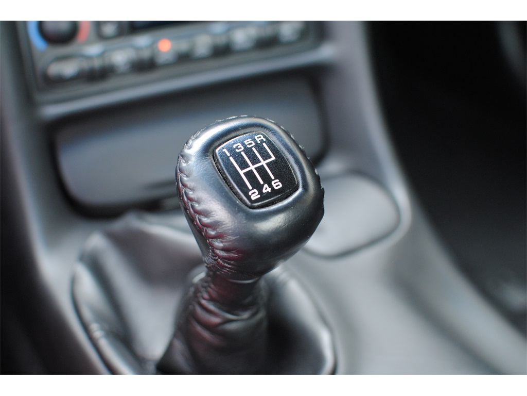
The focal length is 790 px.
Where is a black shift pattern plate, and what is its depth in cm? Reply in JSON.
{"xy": [256, 170], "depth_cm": 31.9}
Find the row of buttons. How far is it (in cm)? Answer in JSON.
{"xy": [175, 50], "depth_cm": 47.7}
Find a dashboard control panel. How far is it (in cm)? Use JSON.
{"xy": [152, 48], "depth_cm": 47.2}
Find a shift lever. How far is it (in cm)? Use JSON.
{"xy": [240, 238], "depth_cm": 31.0}
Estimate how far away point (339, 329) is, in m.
0.41
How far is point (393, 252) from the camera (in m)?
0.46
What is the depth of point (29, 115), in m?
0.46
